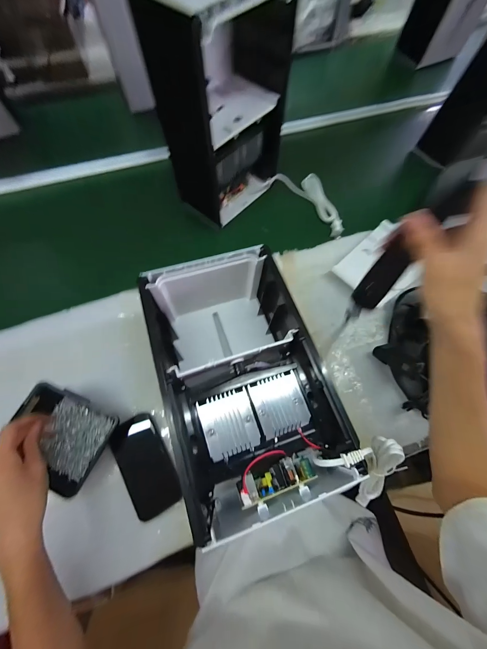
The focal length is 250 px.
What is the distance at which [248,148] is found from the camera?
54.3cm

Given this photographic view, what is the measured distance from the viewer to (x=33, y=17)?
2.621ft

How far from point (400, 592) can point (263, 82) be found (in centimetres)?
80.2

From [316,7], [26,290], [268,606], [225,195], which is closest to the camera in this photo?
[268,606]

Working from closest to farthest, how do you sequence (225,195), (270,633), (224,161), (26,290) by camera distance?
(270,633) → (224,161) → (225,195) → (26,290)

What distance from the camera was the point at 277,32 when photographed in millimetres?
406

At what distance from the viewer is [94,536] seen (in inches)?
14.45

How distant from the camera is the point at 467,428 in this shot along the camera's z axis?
0.30m

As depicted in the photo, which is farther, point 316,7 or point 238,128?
point 316,7

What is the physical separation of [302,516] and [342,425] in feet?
0.88

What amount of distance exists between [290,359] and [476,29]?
136.8cm

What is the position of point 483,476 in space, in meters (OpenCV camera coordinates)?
(0.297, 0.188, 0.309)

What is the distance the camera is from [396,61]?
38.79 inches

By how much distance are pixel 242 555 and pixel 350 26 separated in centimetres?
169.9

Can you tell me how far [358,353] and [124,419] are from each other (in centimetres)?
43.6

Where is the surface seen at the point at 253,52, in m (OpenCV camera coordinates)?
(0.018, -0.493, 0.452)

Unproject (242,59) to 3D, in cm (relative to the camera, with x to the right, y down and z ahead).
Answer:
(-0.2, -50.4, 47.4)

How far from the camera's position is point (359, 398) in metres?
0.46

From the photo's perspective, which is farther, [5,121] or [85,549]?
[5,121]

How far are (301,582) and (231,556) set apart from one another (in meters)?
0.14

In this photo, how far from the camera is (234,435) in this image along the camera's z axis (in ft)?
1.08

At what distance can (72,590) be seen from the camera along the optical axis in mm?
334
